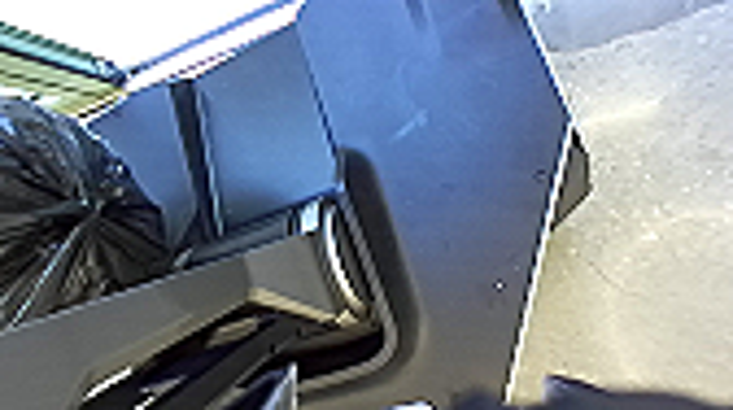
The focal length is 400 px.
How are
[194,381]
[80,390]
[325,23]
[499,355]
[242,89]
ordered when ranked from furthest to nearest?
[242,89] → [325,23] → [499,355] → [194,381] → [80,390]

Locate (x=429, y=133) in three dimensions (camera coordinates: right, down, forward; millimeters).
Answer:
(64, -72, 391)

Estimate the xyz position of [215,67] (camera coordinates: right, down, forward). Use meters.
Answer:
(-0.206, -0.190, 0.543)

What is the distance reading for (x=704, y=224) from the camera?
578mm

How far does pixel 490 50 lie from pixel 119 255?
37.3cm

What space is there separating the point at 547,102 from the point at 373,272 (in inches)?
8.74

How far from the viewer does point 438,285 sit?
1.219ft

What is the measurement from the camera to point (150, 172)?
532 millimetres

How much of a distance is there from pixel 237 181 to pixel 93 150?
20.4 centimetres

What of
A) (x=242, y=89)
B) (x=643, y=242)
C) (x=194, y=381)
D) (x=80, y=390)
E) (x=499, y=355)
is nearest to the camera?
(x=80, y=390)

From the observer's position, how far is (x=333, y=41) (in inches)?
17.55

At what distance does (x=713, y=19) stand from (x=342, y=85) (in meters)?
0.567

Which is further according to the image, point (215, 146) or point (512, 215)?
point (215, 146)

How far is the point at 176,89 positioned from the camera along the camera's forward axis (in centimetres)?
54.2

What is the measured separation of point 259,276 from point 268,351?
0.052 metres

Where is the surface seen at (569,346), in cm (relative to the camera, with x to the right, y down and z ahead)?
(32.0, 22.3, 61.9)

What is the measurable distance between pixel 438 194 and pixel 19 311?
0.327 m

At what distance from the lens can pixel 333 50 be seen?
0.445m

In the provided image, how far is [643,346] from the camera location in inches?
23.41

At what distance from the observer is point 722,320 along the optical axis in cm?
58.1

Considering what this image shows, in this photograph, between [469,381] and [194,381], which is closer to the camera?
[194,381]

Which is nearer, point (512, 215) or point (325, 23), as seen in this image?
point (512, 215)

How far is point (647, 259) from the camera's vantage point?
605mm
